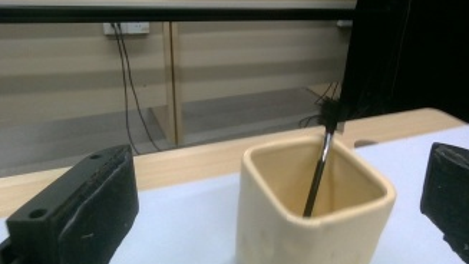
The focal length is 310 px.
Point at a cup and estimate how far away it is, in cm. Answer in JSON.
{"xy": [314, 228], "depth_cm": 16.4}
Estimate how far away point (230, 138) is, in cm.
173.4
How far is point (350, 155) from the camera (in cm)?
22.3
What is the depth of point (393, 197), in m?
0.187
